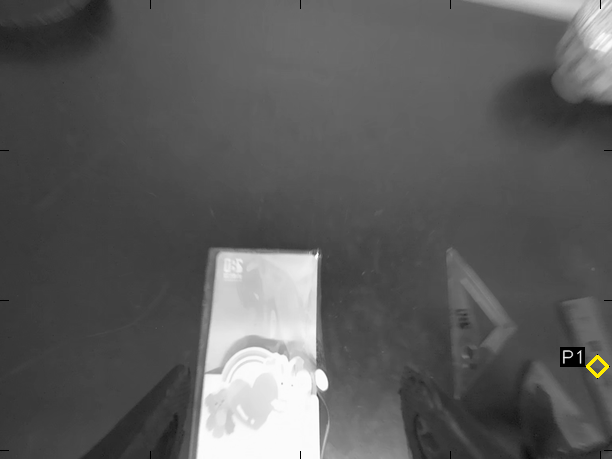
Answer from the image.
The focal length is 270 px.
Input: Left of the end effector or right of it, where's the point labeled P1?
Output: right
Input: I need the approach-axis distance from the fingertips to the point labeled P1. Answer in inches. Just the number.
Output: 3.7
